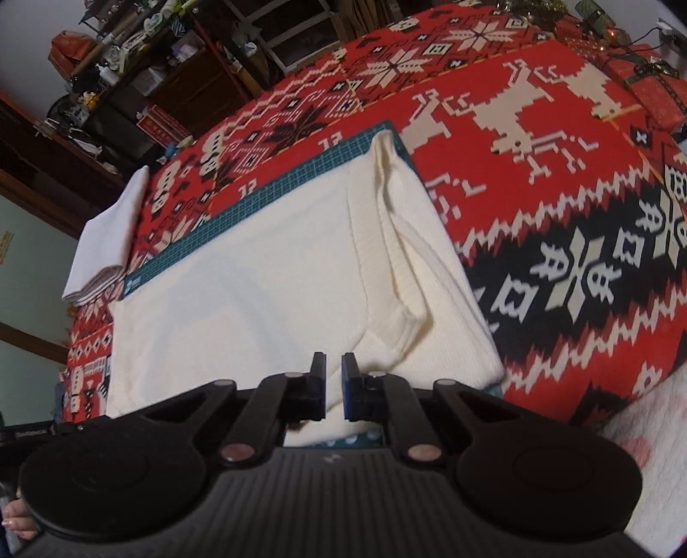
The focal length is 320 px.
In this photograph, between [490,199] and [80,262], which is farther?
[80,262]

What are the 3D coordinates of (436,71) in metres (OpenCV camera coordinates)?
(0.117, -0.234, 0.283)

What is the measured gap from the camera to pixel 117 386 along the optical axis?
31.8 centimetres

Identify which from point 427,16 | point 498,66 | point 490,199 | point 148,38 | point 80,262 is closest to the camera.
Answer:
point 490,199

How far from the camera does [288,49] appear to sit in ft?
4.803

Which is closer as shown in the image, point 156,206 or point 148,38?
point 156,206

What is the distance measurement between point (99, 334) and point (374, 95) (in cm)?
54.7

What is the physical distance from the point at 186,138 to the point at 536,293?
81.60 inches

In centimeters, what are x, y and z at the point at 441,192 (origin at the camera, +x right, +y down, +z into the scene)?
(8.3, -6.9, 22.5)

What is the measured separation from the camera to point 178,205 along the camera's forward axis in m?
0.438

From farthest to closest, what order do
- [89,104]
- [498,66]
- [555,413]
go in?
[89,104], [498,66], [555,413]

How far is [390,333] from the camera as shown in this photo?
18.6 centimetres

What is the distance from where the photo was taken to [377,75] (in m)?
0.330

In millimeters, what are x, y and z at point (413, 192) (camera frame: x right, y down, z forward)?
(60, -67, 223)

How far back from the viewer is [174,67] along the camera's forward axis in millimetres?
1335

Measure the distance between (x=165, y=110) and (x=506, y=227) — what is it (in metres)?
1.998

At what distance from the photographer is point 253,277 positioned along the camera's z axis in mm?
262

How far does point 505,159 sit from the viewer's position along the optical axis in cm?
20.7

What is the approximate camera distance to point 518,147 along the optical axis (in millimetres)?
204

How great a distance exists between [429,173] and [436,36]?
0.260m

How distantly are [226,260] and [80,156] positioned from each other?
2018mm

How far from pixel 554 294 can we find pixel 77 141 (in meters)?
2.261

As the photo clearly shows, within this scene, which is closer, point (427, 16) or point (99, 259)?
point (427, 16)
